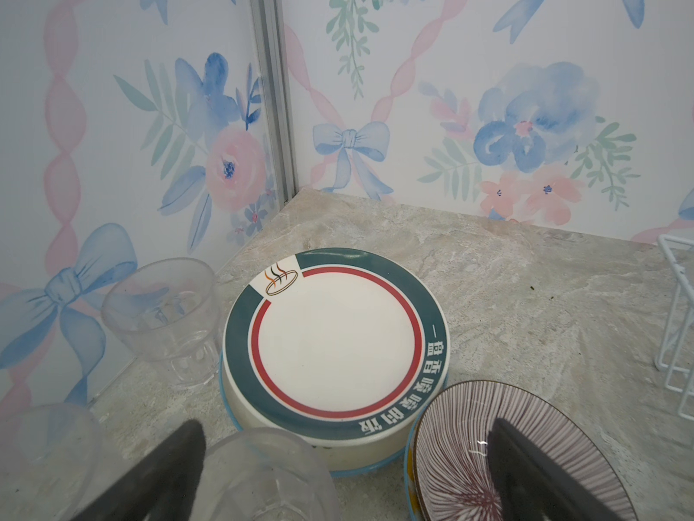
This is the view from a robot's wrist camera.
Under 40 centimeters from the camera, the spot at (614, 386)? Yep
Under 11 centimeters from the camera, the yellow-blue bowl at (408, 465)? Nope
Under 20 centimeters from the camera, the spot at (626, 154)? Nope
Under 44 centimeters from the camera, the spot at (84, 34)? Yep
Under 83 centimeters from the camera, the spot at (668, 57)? Yep
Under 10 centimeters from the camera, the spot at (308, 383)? Nope
